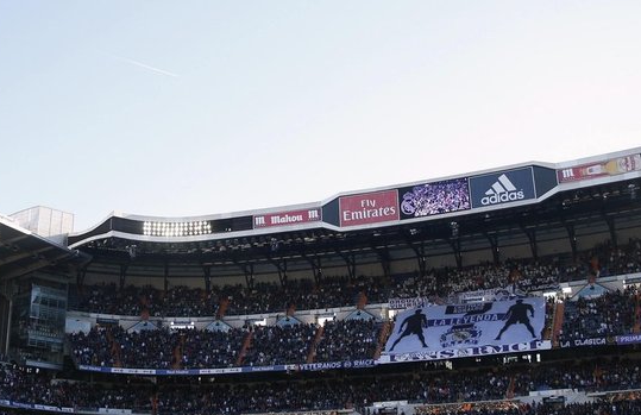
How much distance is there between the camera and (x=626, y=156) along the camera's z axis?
54.5 m

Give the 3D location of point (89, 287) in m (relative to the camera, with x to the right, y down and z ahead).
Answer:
(-21.19, 7.31, 69.17)

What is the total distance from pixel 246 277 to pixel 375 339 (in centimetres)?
1626

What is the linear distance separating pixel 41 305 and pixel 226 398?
58.8 ft

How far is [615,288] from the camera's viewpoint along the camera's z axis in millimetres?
60275

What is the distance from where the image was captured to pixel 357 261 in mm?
70838

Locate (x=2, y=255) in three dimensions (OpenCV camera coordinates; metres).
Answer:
(-25.70, 3.86, 60.47)

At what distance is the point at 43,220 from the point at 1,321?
10.0m

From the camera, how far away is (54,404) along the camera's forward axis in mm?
58949

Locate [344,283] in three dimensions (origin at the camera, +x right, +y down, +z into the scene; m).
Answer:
(2.05, 6.87, 69.90)

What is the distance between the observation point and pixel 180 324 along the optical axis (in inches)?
2720

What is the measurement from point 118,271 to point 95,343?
9.10 meters

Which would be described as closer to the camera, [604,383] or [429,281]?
[604,383]

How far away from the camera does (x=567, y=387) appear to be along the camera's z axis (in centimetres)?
5542

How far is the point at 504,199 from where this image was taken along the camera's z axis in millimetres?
57661

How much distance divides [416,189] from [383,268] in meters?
12.3

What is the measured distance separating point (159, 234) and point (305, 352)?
15861 mm

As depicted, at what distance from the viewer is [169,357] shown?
64737mm

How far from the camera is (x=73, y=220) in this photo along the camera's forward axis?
71.7 metres
